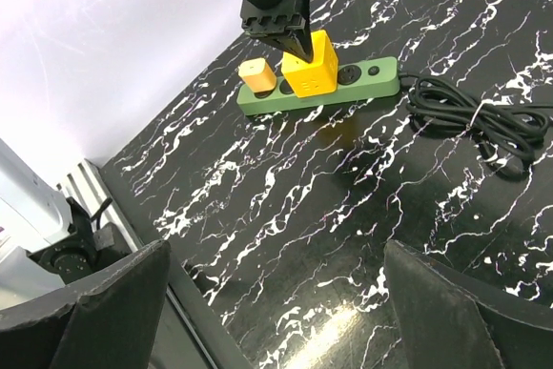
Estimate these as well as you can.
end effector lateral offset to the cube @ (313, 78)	Right by 48 millimetres
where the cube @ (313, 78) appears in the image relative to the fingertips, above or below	Above
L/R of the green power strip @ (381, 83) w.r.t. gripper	Right
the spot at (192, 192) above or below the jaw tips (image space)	Above
